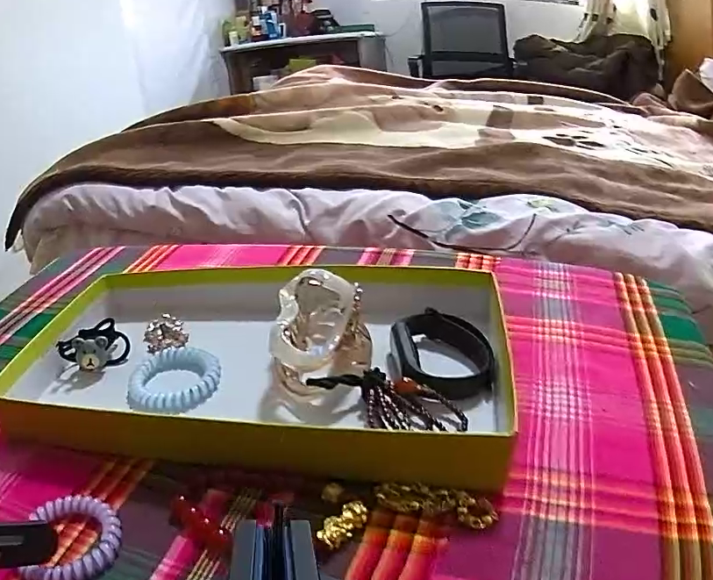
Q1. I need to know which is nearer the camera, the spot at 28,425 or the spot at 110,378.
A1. the spot at 28,425

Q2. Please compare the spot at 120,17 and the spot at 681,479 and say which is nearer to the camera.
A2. the spot at 681,479

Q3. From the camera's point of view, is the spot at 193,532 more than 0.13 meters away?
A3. yes

